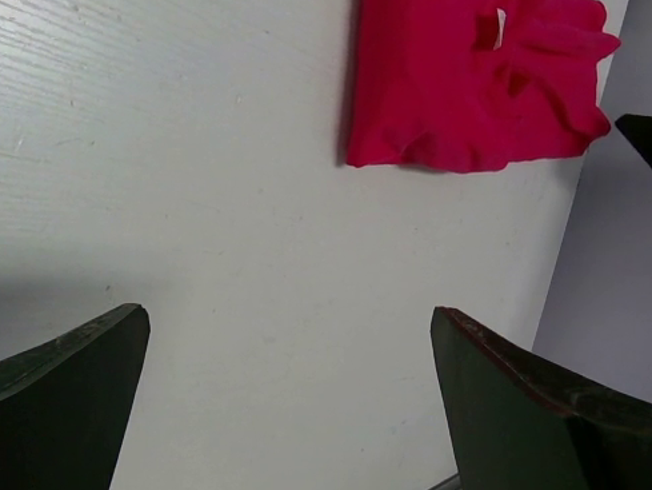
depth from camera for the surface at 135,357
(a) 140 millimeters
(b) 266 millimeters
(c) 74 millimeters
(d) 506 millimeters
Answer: a
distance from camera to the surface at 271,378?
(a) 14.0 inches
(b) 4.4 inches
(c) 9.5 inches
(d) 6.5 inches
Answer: a
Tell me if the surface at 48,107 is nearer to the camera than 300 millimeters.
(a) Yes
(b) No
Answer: a
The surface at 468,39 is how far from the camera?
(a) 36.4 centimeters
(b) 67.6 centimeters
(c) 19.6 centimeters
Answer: a
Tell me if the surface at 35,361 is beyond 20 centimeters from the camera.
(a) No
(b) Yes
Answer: a
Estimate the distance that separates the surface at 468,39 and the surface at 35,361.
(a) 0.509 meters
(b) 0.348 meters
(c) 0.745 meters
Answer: b
